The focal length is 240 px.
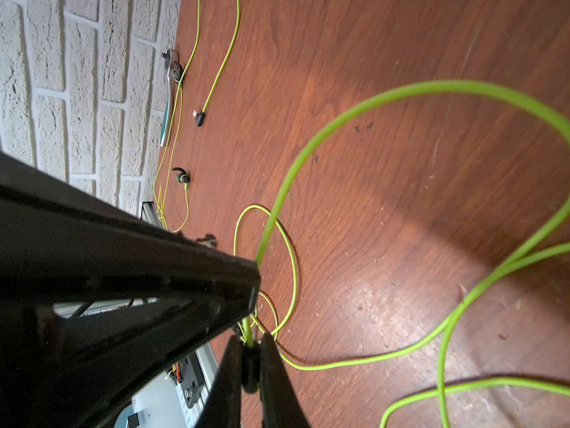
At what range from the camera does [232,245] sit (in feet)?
0.85

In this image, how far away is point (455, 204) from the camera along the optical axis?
0.12 meters

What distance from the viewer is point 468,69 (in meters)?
0.12

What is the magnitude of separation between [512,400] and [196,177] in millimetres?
322

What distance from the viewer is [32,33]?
0.31 meters

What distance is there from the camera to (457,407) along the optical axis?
125mm

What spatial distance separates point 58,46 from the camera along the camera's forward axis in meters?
0.34

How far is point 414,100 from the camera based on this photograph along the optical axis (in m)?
0.13

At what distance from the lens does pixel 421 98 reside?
0.423 feet

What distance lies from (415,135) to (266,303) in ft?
0.55

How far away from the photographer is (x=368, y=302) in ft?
0.50

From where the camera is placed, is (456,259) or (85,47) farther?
(85,47)

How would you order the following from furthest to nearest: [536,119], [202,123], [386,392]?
[202,123], [386,392], [536,119]

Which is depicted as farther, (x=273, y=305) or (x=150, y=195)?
(x=150, y=195)

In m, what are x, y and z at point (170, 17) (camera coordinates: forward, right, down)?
(0.407, -0.205, -0.328)

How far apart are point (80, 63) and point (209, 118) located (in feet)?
0.94

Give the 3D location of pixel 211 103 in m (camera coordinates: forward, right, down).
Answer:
(0.284, -0.091, -0.125)

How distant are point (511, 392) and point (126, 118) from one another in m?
0.58

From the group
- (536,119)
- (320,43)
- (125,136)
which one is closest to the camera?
(536,119)

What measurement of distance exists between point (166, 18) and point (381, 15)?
17.17 inches

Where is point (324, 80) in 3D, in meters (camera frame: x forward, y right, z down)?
(0.168, 0.025, -0.084)

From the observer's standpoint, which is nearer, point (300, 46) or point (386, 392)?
point (386, 392)

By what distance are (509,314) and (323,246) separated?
0.09m
